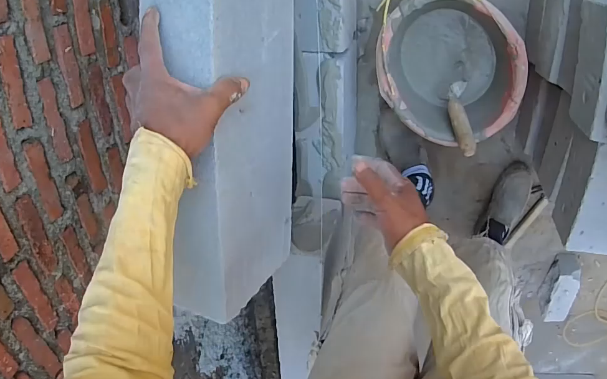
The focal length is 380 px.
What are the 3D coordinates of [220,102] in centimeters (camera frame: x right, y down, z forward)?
(-7.6, -8.1, 34.3)

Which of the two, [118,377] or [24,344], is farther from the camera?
[24,344]

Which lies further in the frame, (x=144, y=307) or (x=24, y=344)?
(x=24, y=344)

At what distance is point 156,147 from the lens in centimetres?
31.1

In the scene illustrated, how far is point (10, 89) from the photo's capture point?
0.474 m

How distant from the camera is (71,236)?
0.648 meters

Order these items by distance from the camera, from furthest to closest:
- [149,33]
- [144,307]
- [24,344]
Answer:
[24,344] → [149,33] → [144,307]

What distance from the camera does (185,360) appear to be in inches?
44.37

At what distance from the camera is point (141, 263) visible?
0.288 meters

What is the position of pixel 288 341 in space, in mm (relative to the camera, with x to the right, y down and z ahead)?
(-29, 338, 806)

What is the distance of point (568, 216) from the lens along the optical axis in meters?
0.541

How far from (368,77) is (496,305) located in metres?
0.575

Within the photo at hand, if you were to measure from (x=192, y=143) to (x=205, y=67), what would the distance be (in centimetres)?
8.1

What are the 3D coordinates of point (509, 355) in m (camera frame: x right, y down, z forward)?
(0.208, 0.161, 0.316)

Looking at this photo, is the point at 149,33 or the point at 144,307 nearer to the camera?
the point at 144,307

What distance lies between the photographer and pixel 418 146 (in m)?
0.869

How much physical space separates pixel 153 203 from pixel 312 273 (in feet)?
1.432

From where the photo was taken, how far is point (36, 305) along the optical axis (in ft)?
1.823

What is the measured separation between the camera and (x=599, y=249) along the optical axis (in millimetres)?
514

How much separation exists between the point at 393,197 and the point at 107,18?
2.251 ft

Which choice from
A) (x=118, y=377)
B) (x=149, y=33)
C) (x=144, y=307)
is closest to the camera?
(x=118, y=377)

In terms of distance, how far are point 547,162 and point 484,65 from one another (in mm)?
242

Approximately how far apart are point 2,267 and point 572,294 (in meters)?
1.382
